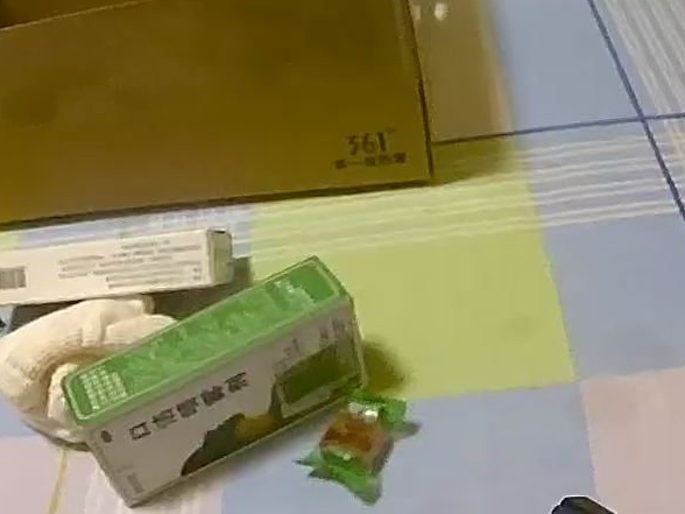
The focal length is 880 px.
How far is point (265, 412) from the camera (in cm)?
35.2
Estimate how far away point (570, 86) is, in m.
0.488
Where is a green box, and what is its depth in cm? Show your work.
Pixel: (273, 353)
Opposite edges: (89, 446), (353, 310)
Span in the image = sqrt((353 - 89)^2 + (446 - 310)^2) = 297 px
Actual span: about 11.4 cm
Distance from the camera = focal length * actual span / span in the image = 880 * 11.4 / 297 = 33.8 cm
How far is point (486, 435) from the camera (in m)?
0.341
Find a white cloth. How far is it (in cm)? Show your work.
Pixel: (27, 364)
Opposite edges: (21, 414), (105, 300)
Span in the image = sqrt((105 - 21)^2 + (414 - 300)^2) = 142 px
Actual span: about 6.2 cm
Distance from the camera = focal length * actual span / span in the image = 880 * 6.2 / 142 = 38.4 cm
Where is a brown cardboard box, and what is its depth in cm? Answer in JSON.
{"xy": [189, 33], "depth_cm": 39.9}
